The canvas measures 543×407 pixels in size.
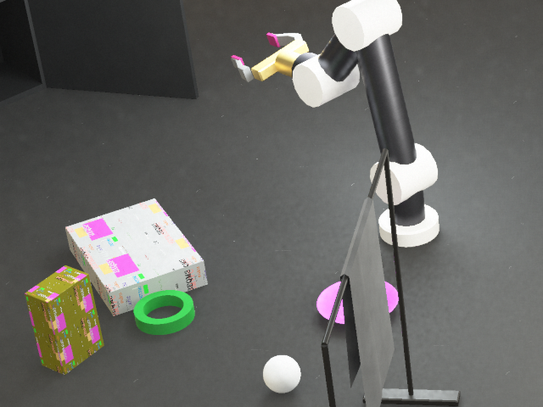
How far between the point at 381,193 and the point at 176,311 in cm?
44.8

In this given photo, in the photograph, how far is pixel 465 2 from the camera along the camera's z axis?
4170 mm

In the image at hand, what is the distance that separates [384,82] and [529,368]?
0.602 metres

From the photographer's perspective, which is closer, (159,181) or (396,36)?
(159,181)

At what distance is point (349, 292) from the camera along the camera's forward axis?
2.381 m

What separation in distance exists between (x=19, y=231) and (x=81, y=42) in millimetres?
622

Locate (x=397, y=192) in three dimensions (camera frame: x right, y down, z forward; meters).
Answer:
(0.235, -0.020, 3.192)

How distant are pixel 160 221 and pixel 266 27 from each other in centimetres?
98.4

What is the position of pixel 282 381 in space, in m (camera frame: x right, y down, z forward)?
(0.019, 0.299, 2.875)

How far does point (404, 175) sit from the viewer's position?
3183 mm

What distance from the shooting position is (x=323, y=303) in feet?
10.172

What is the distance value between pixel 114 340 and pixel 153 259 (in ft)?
0.648

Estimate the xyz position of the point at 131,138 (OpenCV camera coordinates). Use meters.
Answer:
(-0.309, -0.144, 3.779)

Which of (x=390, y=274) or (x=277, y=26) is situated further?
(x=277, y=26)

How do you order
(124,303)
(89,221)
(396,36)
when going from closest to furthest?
1. (124,303)
2. (89,221)
3. (396,36)

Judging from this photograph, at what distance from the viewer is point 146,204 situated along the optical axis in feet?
11.193

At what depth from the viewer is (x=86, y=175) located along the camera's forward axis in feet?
12.004

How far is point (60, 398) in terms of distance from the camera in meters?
2.980

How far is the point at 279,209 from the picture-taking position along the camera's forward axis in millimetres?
3439

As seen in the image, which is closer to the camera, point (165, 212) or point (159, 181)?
point (165, 212)

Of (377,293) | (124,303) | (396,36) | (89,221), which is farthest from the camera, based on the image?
(396,36)

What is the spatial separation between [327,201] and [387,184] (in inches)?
31.83

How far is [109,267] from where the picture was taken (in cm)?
322.7
